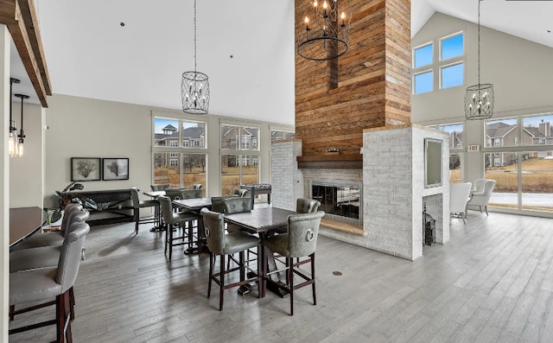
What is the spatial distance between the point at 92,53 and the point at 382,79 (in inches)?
238

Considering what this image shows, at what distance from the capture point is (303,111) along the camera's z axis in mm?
6223

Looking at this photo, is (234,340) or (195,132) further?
(195,132)

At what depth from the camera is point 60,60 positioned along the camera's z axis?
5785 millimetres

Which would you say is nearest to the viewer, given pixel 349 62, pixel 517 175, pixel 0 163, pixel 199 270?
pixel 0 163

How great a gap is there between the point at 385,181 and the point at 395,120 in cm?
120

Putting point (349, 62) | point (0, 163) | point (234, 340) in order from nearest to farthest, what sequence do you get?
point (0, 163) < point (234, 340) < point (349, 62)

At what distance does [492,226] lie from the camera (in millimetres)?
6246

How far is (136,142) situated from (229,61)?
3414 mm

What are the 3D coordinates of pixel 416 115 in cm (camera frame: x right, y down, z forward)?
(504, -203, 970)

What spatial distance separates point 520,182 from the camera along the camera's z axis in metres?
7.73

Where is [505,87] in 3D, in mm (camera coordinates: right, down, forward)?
(6560, -2406, 7711)

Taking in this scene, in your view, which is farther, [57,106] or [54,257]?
[57,106]

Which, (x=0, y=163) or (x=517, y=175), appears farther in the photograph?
(x=517, y=175)

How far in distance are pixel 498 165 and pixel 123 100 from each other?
10940mm

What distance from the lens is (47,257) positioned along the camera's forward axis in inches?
102

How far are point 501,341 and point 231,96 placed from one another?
786 centimetres

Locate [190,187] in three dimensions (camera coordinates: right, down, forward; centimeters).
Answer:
(-281, 51, 879)

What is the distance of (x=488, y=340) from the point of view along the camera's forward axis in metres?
2.28

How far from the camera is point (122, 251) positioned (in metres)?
4.68

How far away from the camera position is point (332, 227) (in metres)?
5.15

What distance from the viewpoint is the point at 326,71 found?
5.60 m

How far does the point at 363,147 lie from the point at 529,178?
20.8ft
